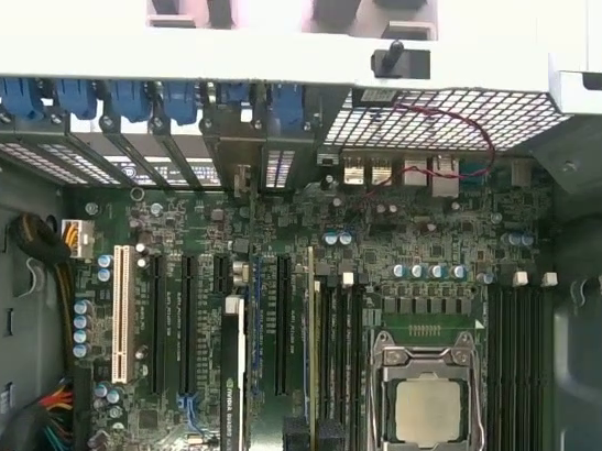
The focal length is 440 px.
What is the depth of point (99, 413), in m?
0.28
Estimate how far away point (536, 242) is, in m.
0.30
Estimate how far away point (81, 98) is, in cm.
16.4
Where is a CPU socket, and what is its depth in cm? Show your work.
Position in the image: (427, 417)
Edges: (371, 401), (480, 402)
Span in the image = sqrt((480 - 371)^2 + (402 - 401)^2) = 109 px
True span ≈ 7.3 cm
Distance = focal length * true span / span in the image = 440 * 7.3 / 109 = 29.5 cm
